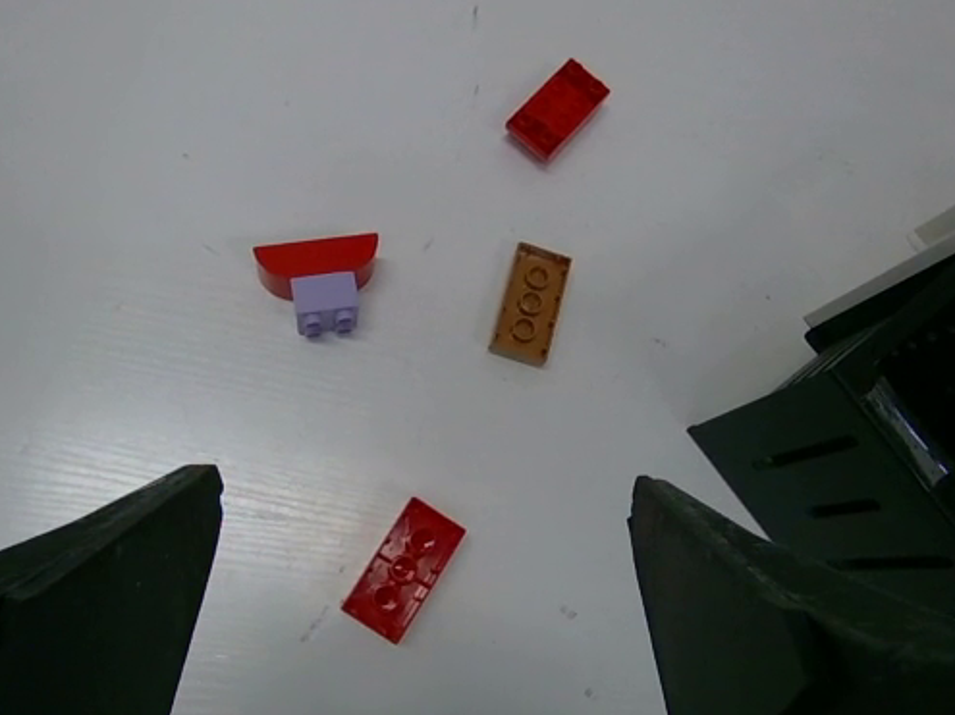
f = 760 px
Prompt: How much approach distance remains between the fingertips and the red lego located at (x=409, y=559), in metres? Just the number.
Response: 0.091

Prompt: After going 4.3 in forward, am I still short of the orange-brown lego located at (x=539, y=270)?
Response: Yep.

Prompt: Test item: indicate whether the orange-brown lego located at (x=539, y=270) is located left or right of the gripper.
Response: right

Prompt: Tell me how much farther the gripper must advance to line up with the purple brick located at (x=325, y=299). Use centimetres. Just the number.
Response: 19.5

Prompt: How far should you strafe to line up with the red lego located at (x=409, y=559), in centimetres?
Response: 1.5 left

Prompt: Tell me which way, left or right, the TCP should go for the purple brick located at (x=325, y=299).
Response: left

